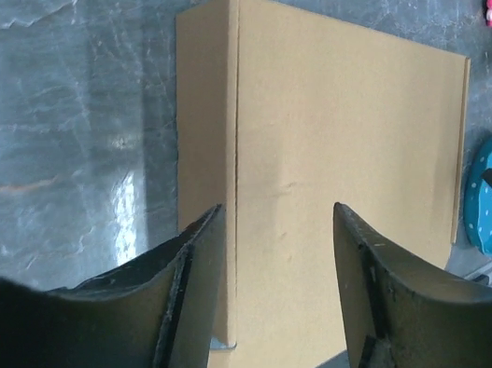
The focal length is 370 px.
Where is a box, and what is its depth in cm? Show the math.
Location: (343, 117)
Edge pixels: (323, 16), (323, 361)
Apparent size = 361 - 16 = 345 px
True size ≈ 22.5 cm
Depth = focal length · true size / apparent size = 370 · 22.5 / 345 = 24.1 cm
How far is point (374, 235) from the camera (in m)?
0.108
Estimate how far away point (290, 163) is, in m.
0.205
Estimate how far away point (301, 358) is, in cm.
23.4
